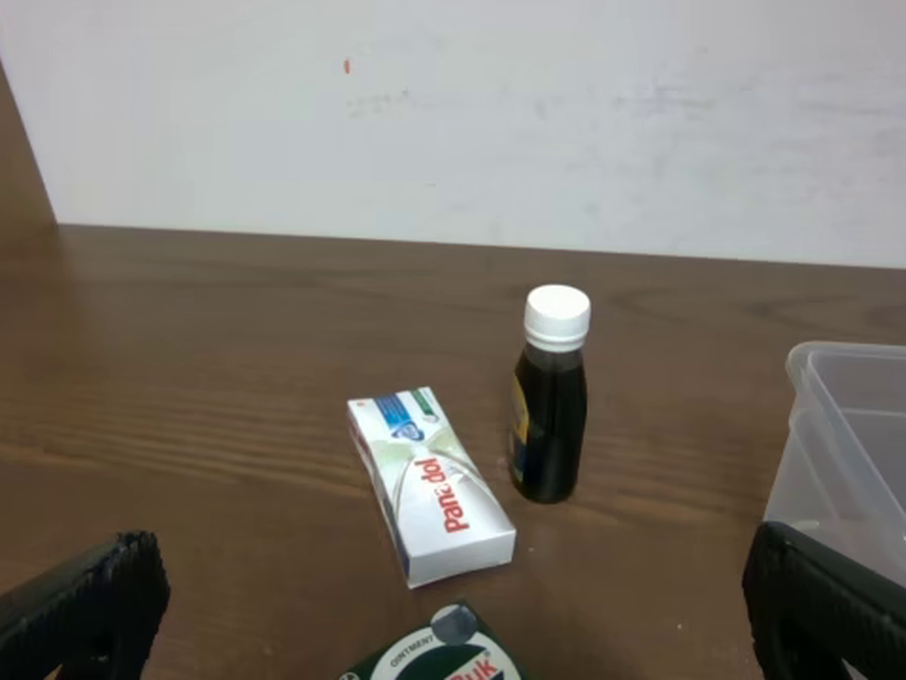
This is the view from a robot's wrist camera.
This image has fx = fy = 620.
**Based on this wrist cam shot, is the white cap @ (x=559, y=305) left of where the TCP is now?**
no

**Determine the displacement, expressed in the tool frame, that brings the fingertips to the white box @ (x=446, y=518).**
0.3 cm to the right, 12.1 cm down, 14.3 cm forward

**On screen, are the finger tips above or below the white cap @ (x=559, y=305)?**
below

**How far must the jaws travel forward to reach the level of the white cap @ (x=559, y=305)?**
18.5 cm

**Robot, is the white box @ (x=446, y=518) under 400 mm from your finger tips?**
yes

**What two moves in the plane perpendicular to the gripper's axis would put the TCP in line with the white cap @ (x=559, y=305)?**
5.3 cm to the right, 3.5 cm down

